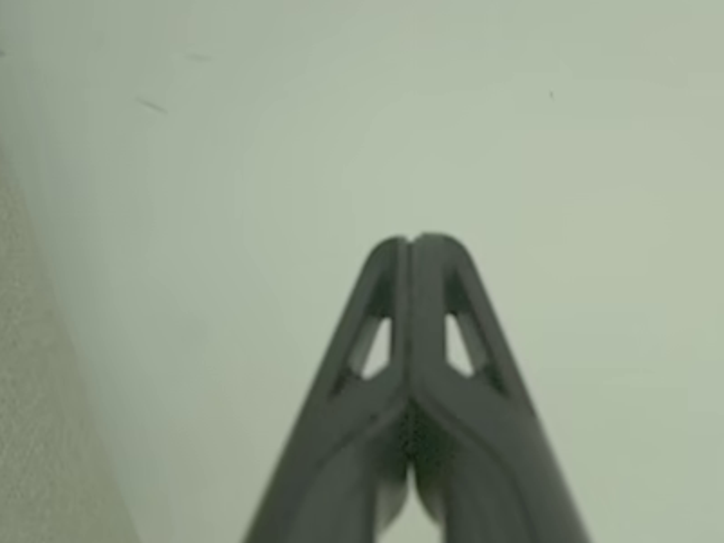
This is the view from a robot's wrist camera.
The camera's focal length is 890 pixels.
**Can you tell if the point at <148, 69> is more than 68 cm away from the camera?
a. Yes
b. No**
b.

